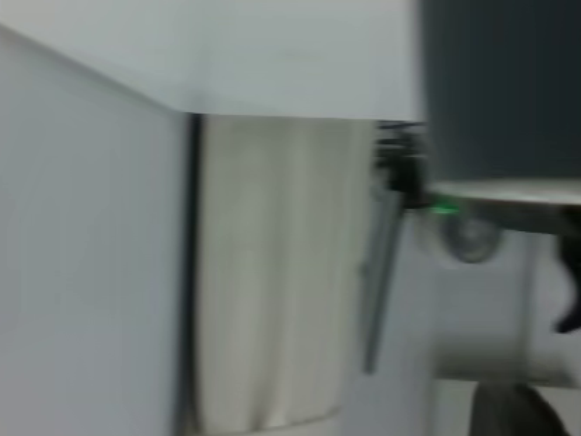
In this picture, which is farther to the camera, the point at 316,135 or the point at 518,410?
the point at 316,135

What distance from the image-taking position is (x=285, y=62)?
487 millimetres

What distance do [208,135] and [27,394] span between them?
0.399 meters

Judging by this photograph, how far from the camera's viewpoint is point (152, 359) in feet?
2.630

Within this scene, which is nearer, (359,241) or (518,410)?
(518,410)

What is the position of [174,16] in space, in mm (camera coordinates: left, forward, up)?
(53, 386, 92)

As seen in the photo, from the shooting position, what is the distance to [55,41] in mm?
447

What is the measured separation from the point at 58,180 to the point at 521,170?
45.9 centimetres

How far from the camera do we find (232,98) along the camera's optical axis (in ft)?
2.072

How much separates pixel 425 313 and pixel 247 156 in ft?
7.354

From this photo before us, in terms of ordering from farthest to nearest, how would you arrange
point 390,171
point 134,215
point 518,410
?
point 390,171, point 134,215, point 518,410

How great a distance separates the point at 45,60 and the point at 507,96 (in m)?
0.423

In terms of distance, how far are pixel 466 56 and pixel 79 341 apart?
53.2 centimetres

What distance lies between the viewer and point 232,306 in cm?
85.8

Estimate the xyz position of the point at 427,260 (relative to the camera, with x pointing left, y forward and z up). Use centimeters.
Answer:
(-46.6, 296.8, -14.4)

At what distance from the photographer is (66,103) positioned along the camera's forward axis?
534mm

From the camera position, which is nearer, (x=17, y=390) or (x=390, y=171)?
(x=17, y=390)

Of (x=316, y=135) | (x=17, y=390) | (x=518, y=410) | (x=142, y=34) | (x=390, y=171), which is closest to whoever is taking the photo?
(x=518, y=410)

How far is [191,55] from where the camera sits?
479 millimetres

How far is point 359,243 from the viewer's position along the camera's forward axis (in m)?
0.912

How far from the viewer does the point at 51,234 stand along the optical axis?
0.533 m

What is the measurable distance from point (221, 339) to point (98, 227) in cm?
28.2

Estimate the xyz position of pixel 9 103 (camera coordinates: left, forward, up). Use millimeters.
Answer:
(153, 457, 63)
